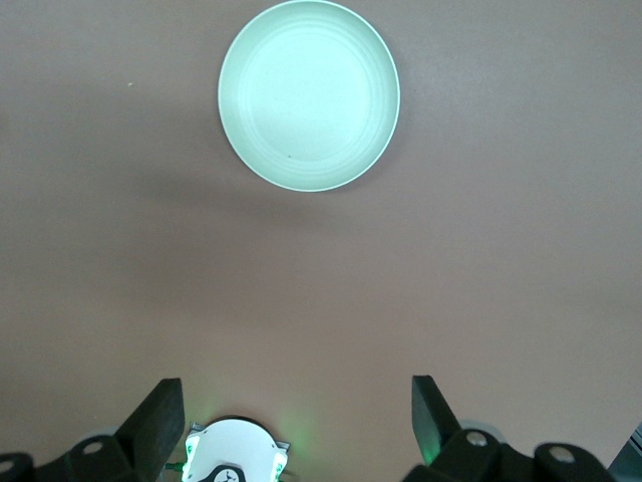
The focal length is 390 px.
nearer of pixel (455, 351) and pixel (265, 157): pixel (265, 157)
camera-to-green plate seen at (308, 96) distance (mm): 497
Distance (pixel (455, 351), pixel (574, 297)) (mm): 196
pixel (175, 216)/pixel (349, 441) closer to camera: pixel (175, 216)
